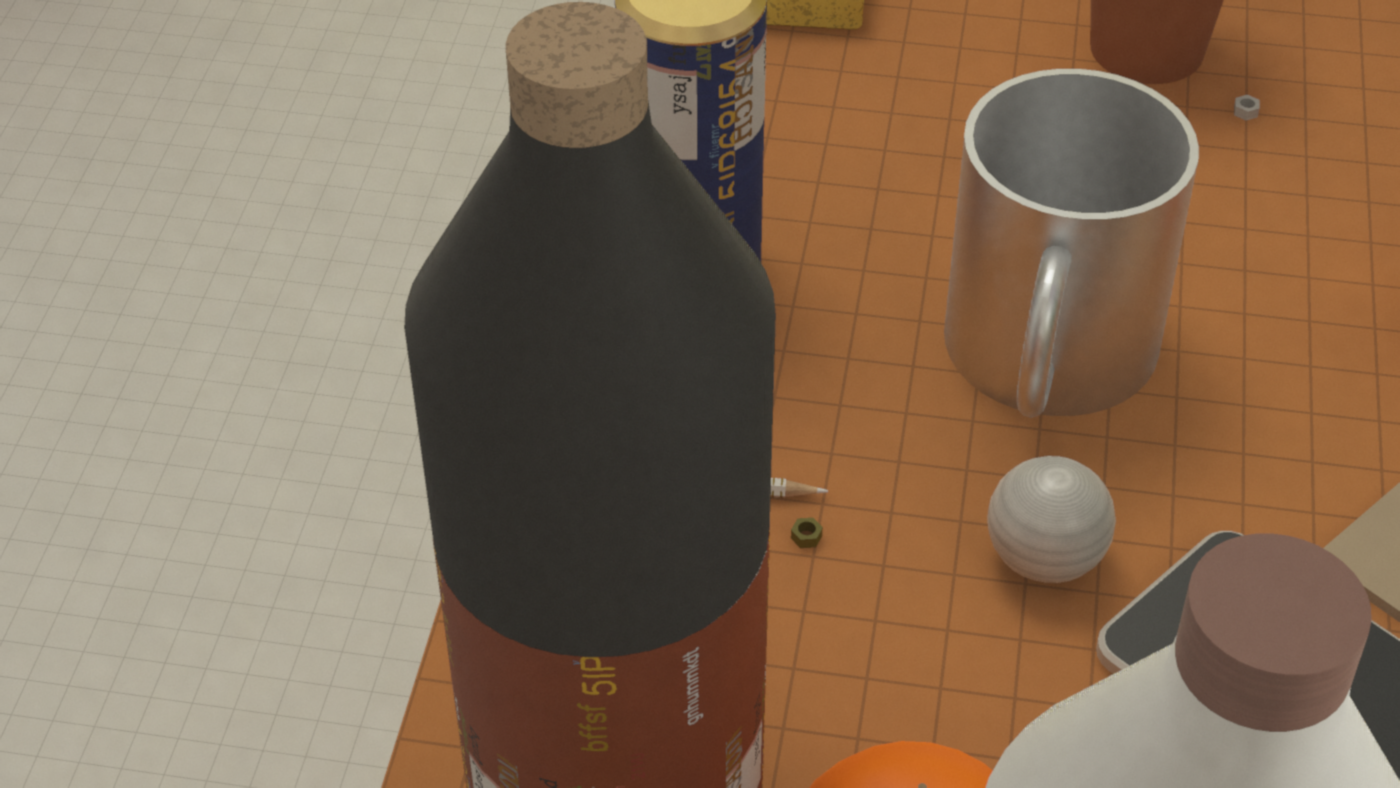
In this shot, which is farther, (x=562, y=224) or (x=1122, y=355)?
(x=1122, y=355)

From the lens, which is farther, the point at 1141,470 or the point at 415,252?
the point at 415,252

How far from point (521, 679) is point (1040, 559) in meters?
0.237

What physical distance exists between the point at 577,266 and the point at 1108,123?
0.383m

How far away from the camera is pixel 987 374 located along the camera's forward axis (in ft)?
2.745

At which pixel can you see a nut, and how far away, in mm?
[1246, 107], 958 mm

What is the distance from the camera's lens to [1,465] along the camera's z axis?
1.758 m

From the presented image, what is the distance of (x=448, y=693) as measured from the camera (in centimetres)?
75.2

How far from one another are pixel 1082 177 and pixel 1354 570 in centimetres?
17.8

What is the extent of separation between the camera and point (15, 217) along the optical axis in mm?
1954

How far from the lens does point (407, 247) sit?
6.321ft

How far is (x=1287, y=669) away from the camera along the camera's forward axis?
372 millimetres

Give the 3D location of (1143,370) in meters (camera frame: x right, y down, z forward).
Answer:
(0.162, -0.009, 0.838)

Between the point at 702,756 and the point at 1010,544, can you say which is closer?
the point at 702,756

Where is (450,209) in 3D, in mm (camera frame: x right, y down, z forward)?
(-213, -158, 1959)

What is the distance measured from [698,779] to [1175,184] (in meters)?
0.315

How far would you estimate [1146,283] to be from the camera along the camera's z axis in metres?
0.799

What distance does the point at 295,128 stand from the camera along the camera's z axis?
2035 millimetres
